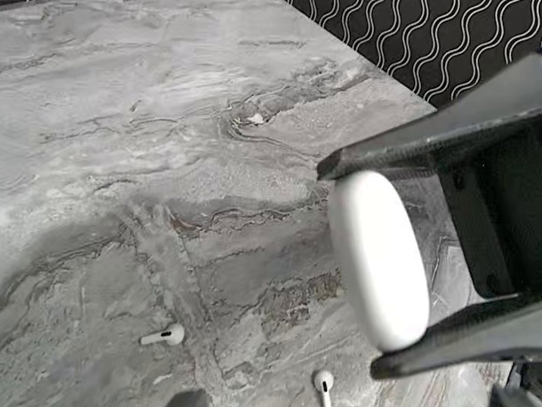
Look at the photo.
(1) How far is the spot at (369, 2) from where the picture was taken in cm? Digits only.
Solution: 85.0
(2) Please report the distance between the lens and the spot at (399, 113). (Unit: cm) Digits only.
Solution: 76.4
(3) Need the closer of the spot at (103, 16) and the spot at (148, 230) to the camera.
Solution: spot at (148, 230)
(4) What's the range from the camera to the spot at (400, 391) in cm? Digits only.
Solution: 47.0
